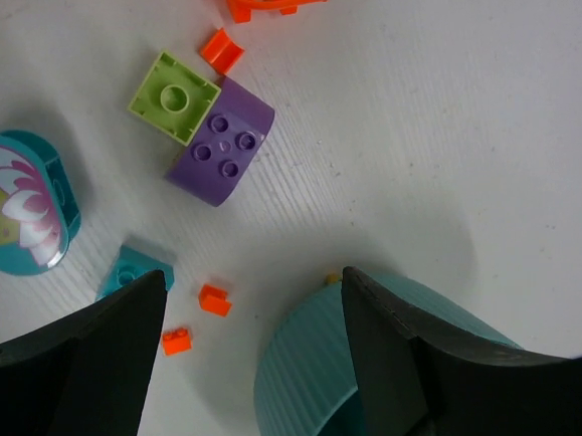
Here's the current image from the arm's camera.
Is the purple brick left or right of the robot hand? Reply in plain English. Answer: Confirmed: left.
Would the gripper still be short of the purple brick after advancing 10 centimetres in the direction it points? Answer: no
